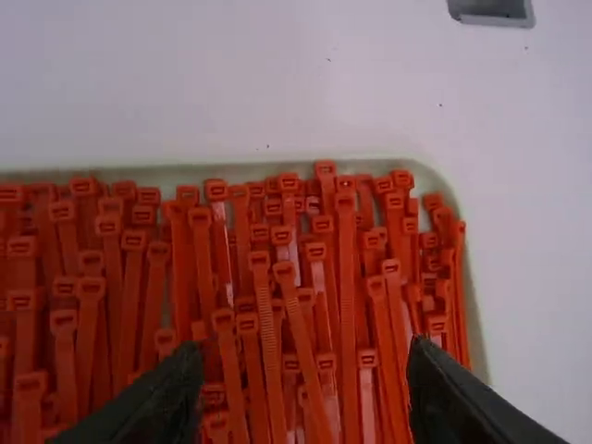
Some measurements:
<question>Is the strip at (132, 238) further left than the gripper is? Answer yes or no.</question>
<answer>Yes.</answer>
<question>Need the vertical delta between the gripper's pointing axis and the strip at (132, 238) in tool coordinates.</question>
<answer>5 mm up in the tool frame.</answer>
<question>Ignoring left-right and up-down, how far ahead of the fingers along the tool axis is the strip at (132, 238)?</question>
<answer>Approx. 57 mm.</answer>
